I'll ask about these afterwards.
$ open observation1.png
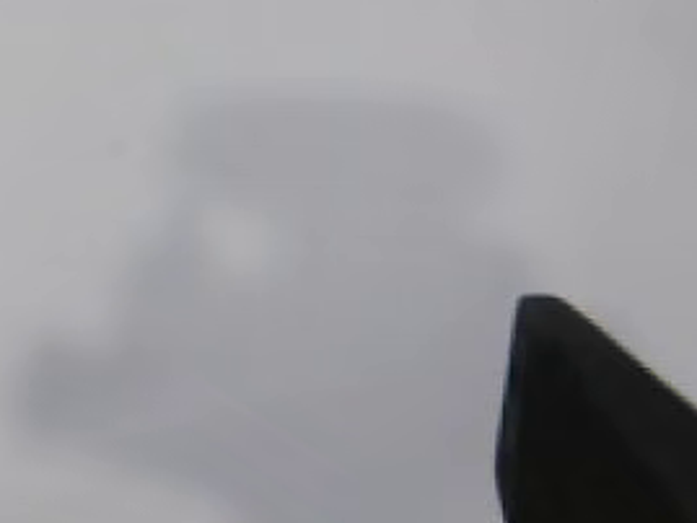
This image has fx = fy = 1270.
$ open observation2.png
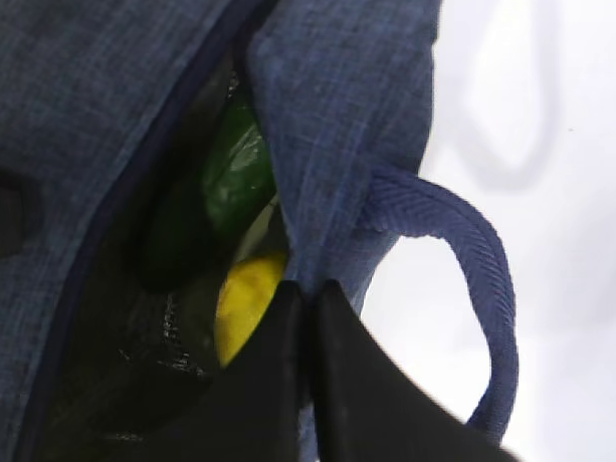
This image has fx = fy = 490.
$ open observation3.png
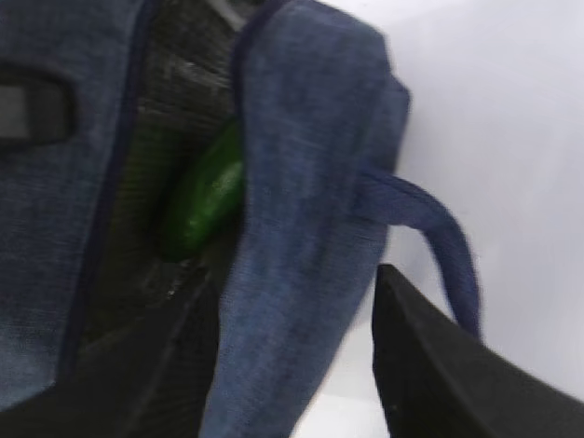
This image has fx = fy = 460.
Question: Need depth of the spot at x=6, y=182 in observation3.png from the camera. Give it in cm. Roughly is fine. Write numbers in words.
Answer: Seventeen centimetres

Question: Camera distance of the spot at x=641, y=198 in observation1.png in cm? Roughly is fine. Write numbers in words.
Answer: Forty-four centimetres

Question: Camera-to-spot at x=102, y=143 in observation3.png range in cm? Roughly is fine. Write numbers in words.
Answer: Nineteen centimetres

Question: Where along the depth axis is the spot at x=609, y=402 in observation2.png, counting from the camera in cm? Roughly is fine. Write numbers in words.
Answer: Thirty-two centimetres

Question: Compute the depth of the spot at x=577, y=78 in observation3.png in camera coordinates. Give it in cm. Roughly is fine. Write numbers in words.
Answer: Twenty-six centimetres

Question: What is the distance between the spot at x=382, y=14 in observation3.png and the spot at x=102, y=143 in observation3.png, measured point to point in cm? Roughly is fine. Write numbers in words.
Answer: Twenty-four centimetres

